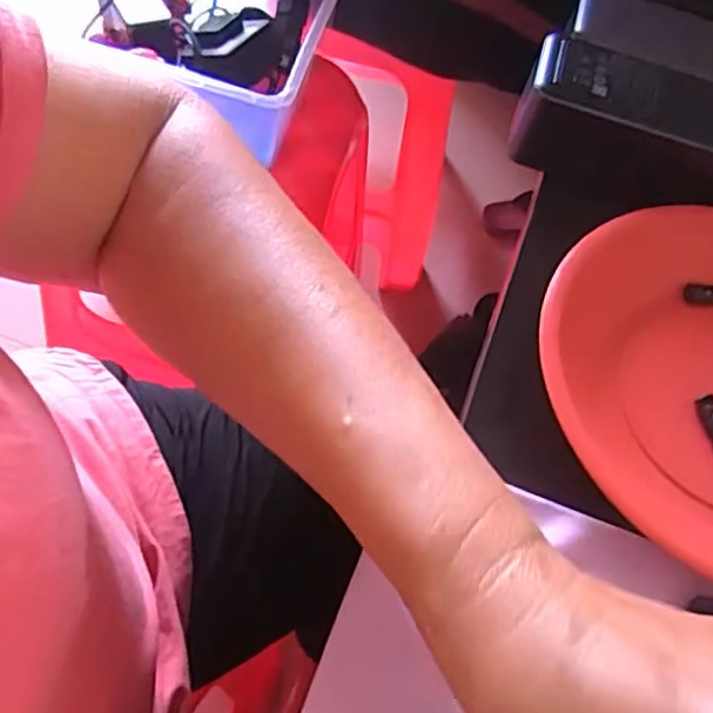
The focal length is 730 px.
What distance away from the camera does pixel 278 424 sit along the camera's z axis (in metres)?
0.243

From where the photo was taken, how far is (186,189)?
0.862 feet

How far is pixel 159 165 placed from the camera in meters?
0.266

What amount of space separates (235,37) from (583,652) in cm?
74.5

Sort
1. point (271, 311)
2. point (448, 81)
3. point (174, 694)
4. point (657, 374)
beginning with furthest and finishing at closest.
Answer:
point (448, 81)
point (174, 694)
point (657, 374)
point (271, 311)

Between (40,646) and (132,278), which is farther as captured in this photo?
(132,278)

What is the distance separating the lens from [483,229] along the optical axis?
143.2cm

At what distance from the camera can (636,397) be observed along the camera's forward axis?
0.327 m

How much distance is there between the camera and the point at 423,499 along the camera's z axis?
20.0cm

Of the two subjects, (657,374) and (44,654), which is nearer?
(44,654)

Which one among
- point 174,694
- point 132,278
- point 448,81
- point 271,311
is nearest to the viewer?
point 271,311

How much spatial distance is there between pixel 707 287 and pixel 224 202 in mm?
248

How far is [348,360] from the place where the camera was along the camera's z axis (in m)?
0.232

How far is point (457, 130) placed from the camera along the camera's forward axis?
129.6 centimetres

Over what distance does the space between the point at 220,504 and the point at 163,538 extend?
45 mm

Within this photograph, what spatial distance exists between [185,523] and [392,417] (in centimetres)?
26.0

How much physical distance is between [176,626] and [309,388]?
24.8 centimetres

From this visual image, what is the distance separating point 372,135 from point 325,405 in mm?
1259

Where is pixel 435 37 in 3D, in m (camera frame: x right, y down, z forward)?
(0.093, -0.375, 0.864)

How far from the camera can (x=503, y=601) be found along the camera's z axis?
0.185 metres

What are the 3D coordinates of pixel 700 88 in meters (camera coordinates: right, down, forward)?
(0.181, -0.140, 0.384)

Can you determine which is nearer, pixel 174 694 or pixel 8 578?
pixel 8 578

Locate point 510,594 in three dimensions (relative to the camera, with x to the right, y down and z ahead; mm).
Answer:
(40, 62, 186)
